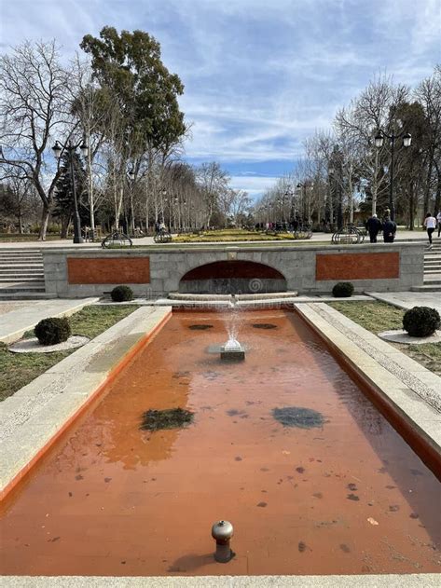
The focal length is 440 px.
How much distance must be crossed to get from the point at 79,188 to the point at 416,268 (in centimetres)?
3634

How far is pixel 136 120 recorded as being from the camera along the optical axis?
4243cm

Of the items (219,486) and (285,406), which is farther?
(285,406)

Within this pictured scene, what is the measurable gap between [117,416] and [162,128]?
43170 millimetres

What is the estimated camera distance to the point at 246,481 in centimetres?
393

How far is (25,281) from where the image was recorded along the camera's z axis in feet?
56.4

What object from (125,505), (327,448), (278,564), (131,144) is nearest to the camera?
(278,564)

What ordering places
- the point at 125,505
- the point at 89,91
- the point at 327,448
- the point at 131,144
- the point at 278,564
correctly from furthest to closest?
the point at 131,144
the point at 89,91
the point at 327,448
the point at 125,505
the point at 278,564

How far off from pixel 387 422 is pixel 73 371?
443cm

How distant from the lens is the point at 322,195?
5541cm

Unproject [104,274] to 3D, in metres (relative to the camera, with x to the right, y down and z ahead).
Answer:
(-4.04, -0.68, 15.44)

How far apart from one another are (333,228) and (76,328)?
117 feet

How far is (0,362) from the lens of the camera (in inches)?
290

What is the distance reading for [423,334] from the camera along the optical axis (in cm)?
817

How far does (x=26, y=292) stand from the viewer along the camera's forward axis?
51.8ft

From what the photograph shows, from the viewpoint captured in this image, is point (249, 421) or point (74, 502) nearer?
point (74, 502)

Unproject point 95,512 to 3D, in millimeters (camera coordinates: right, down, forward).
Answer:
(-994, 1744, 3518)

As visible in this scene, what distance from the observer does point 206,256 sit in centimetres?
1536

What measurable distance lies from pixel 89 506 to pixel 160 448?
3.52ft

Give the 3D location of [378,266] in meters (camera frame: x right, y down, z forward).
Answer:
(5.47, -0.96, 15.23)

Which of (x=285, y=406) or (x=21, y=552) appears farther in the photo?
(x=285, y=406)

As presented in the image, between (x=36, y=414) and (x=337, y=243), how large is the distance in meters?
14.6

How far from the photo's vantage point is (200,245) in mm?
19296
